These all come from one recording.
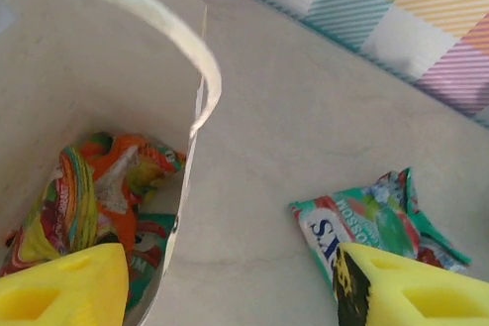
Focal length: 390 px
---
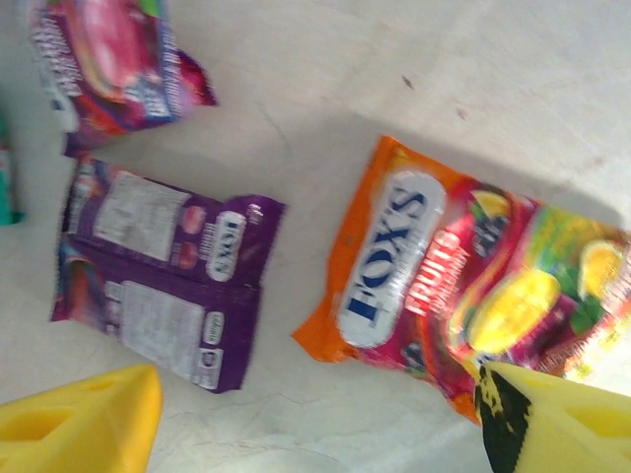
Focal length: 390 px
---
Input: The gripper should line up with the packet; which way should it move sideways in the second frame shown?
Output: right
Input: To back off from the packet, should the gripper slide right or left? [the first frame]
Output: right
